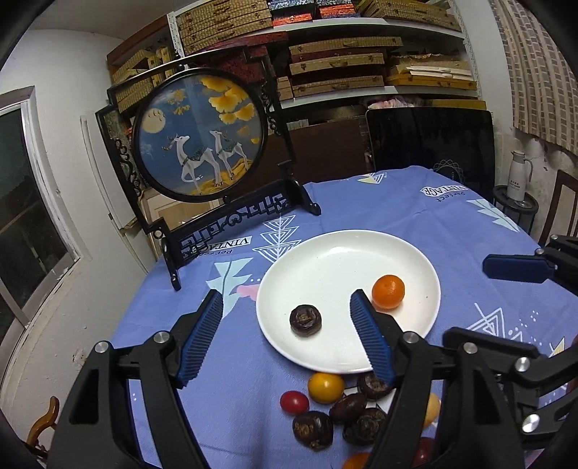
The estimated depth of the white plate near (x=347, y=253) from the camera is 37.3 cm.
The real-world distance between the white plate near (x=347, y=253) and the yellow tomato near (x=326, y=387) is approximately 23.7 cm.
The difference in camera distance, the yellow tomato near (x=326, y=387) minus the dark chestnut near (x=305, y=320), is -7.9 cm.
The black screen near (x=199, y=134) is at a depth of 41.0 cm.
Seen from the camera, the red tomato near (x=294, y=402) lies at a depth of 17.7 cm.
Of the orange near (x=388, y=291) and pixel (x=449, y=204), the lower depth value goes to the orange near (x=388, y=291).
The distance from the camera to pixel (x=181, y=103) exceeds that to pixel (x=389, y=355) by 29.6 cm.
